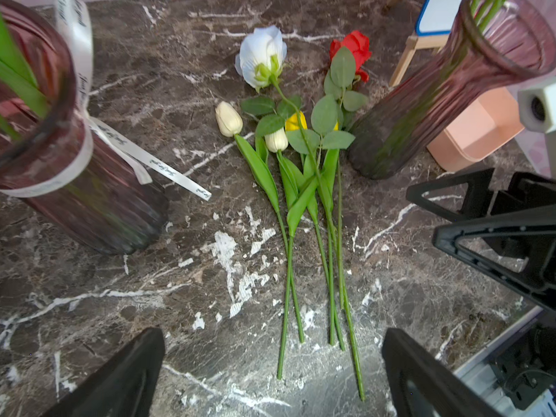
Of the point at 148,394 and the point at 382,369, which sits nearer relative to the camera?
the point at 148,394

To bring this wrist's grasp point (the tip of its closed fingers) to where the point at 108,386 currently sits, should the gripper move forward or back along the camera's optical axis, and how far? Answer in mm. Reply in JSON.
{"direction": "back", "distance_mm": 34}

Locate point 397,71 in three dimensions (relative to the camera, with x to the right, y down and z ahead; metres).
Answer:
(0.224, -0.241, 0.442)

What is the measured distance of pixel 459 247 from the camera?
171 millimetres

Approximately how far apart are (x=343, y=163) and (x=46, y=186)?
36.3cm

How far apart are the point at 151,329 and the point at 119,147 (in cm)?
16.3

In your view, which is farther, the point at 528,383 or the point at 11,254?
the point at 528,383

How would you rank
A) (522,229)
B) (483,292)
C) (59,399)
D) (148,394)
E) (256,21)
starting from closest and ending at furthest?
1. (148,394)
2. (522,229)
3. (59,399)
4. (483,292)
5. (256,21)

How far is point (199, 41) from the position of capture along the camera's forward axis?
396 millimetres

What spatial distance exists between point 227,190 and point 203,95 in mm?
156

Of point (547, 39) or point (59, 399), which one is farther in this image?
point (59, 399)

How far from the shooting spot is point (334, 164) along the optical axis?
364mm

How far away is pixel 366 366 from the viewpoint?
1.032 ft

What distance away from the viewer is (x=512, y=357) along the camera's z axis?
14.01 inches

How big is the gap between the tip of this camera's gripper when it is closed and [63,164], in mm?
151

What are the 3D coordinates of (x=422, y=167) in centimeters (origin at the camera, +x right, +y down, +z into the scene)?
(26.1, -6.9, 42.8)

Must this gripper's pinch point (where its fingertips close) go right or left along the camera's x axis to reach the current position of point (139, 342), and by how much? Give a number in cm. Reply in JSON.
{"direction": "left", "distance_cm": 4.4}

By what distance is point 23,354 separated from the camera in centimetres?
24.0

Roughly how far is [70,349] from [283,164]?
1.082 feet

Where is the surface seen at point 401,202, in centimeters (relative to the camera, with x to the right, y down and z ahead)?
(20.7, -0.9, 39.8)

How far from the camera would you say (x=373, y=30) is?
0.50 metres

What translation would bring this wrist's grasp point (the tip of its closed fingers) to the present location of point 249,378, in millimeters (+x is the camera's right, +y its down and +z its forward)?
(-32, 142, 186)

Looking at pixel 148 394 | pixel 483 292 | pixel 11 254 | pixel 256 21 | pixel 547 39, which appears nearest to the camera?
pixel 148 394

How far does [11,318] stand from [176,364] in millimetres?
182

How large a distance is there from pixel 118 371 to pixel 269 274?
0.26 meters

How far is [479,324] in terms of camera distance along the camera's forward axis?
368 millimetres

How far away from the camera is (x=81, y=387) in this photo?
0.06 m
